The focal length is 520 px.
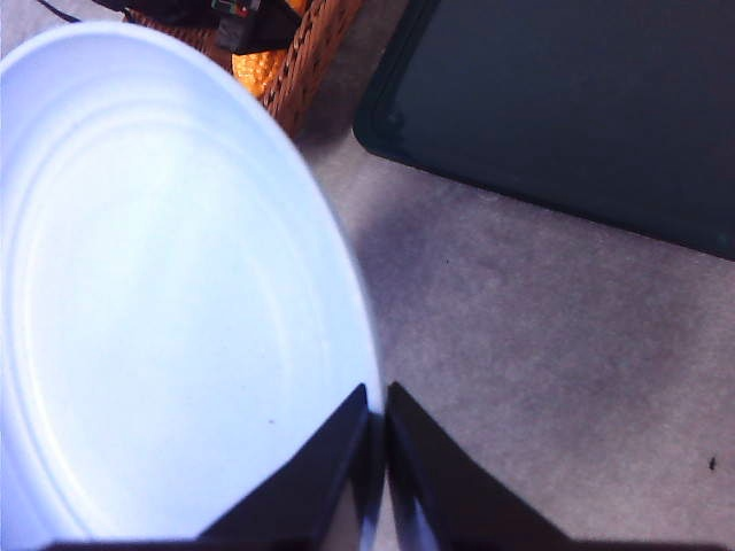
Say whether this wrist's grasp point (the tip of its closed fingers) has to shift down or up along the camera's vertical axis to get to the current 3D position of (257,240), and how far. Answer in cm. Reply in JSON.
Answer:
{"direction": "up", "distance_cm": 3.9}

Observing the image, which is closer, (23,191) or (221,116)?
(221,116)

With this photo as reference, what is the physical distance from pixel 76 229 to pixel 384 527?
0.22m

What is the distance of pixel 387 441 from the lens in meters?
0.10

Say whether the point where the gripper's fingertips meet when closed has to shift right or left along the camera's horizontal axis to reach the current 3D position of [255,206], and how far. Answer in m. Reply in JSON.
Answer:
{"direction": "left", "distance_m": 0.034}

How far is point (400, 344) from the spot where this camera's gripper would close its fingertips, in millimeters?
190

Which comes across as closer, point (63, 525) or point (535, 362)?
point (63, 525)

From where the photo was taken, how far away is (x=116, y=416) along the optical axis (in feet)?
0.57

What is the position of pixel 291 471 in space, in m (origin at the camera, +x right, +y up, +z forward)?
(-0.013, -0.031, 0.080)

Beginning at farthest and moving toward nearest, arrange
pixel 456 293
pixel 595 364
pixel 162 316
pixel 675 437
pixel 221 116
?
pixel 456 293 → pixel 595 364 → pixel 675 437 → pixel 162 316 → pixel 221 116

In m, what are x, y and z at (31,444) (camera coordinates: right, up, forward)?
(-0.123, -0.061, 0.185)

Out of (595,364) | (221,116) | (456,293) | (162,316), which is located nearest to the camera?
(221,116)

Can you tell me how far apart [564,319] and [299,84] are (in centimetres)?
22.0

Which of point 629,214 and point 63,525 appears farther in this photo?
point 629,214

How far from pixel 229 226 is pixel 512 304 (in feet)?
0.62

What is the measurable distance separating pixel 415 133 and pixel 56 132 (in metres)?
0.23

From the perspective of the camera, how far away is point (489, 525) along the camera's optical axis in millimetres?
67

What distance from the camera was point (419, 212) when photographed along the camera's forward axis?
0.33 meters

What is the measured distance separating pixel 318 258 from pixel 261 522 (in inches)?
2.82

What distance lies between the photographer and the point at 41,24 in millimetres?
598

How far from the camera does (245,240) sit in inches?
5.70

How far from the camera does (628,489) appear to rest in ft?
0.81

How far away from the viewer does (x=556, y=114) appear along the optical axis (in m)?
0.31

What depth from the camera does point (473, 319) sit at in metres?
0.30

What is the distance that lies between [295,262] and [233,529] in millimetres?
78

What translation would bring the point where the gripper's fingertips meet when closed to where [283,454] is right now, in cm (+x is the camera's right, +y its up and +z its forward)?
(-2.7, -2.0, 1.9)

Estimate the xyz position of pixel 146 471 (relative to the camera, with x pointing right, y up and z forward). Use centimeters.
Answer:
(-7.5, -6.4, 16.9)
